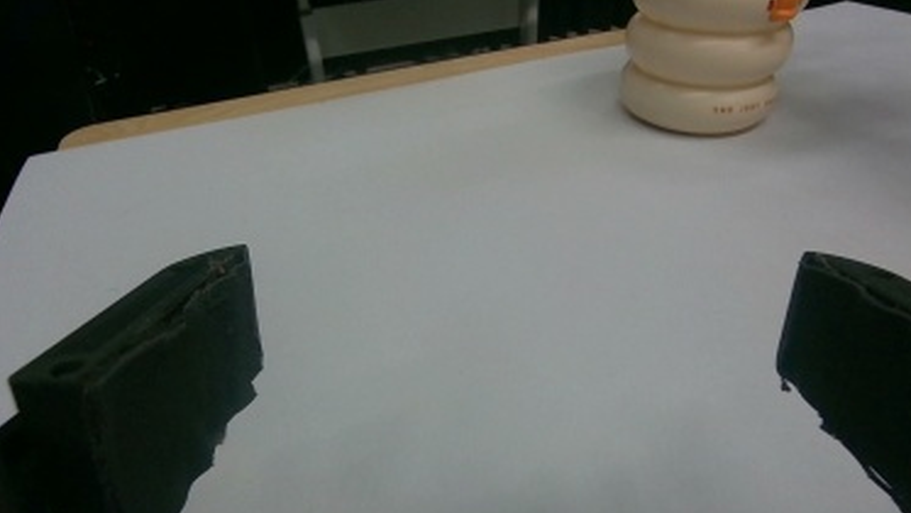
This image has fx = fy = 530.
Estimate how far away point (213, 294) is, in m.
0.074
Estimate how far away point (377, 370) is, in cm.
20.4
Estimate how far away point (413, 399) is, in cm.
19.3
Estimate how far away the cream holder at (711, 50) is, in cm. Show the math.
True span ≈ 9.9 cm
Edges: (626, 33), (791, 51)
Apparent span = √((791 - 626)² + (51 - 33)²) = 166 px
Depth = focal length × true span / apparent span = 530 × 9.9 / 166 = 31.6 cm
